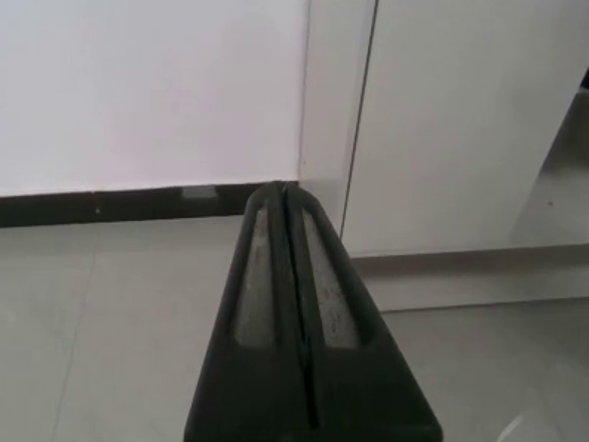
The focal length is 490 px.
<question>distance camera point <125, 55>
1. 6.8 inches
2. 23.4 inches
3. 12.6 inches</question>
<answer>2</answer>
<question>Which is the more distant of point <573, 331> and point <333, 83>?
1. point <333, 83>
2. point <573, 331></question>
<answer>2</answer>
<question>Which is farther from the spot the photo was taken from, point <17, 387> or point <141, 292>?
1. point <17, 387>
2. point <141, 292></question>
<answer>2</answer>
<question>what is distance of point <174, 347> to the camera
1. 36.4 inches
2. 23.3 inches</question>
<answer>2</answer>
